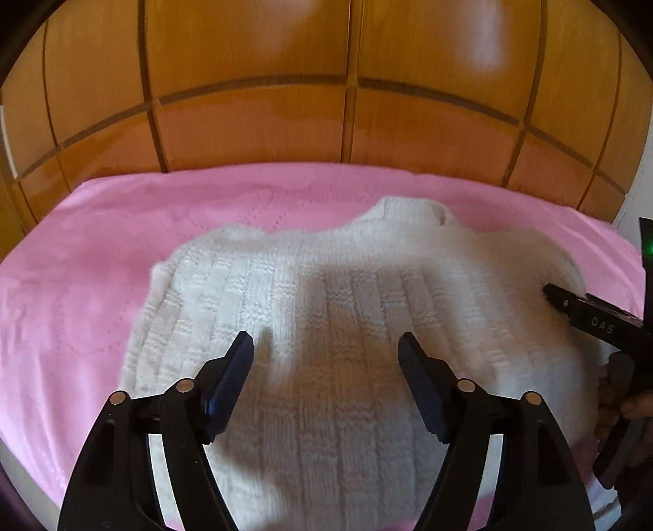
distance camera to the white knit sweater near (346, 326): 5.7 inches.
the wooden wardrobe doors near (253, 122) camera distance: 15.2 inches.
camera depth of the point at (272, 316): 5.9 inches.
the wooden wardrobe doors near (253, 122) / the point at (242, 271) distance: 13.8 inches.
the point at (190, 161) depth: 16.9 inches.
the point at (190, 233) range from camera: 10.4 inches.
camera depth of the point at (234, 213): 11.6 inches.
